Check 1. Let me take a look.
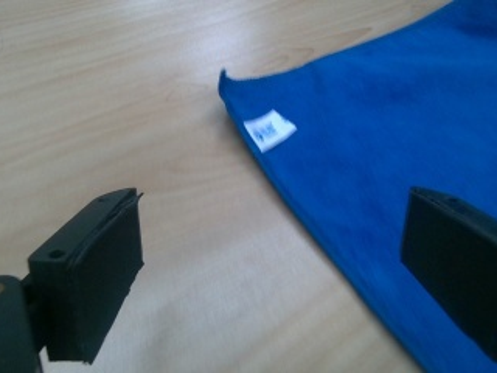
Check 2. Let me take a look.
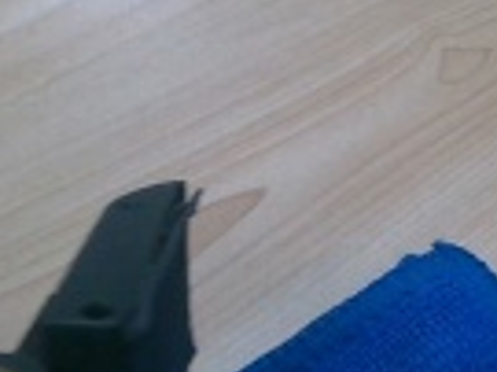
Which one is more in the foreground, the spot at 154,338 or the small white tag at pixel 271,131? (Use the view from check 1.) the spot at 154,338
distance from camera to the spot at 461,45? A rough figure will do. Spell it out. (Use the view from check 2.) twenty-two centimetres
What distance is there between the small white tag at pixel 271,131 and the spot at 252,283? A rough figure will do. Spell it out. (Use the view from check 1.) ten centimetres
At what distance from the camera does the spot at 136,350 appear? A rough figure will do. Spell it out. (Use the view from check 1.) fourteen centimetres
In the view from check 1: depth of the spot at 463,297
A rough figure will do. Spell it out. eight centimetres
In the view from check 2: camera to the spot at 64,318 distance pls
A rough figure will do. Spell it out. seven centimetres
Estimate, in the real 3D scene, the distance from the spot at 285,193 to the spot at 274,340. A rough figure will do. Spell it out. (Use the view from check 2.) four centimetres
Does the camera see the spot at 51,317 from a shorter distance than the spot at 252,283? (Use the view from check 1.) yes
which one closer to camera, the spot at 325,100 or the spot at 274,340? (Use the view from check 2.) the spot at 274,340
